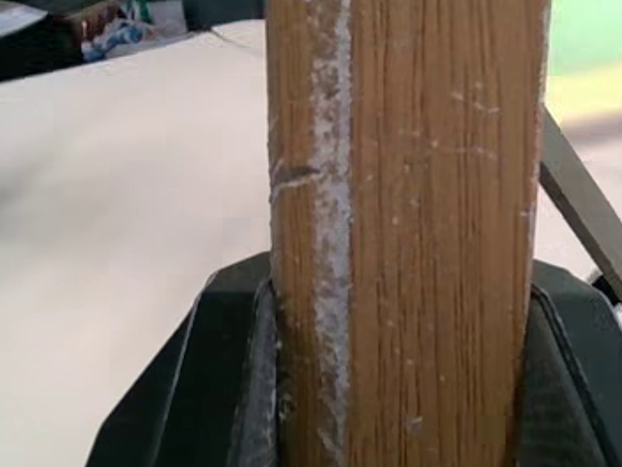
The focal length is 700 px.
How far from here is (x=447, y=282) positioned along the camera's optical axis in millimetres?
73

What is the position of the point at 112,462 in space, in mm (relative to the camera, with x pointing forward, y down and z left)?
(61, 20, 17)

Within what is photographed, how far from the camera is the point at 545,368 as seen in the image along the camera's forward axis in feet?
0.229

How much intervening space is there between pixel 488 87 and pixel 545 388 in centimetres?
3.1

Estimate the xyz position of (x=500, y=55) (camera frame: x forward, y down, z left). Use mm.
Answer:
(72, -18, -20)

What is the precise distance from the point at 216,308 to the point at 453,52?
0.121ft

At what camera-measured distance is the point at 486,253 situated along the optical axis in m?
0.073

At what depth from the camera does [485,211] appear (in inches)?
2.87

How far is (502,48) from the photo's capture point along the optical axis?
0.072 m

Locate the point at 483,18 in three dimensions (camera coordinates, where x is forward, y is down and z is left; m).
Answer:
(0.072, -0.022, -0.018)

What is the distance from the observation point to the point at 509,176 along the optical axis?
0.072 m

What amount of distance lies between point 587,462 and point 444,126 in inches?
1.38

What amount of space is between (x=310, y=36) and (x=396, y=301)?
0.029 meters

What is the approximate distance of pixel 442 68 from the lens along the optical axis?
0.237ft

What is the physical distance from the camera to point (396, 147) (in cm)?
7.3

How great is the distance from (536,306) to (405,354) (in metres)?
0.016

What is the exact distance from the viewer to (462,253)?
73mm
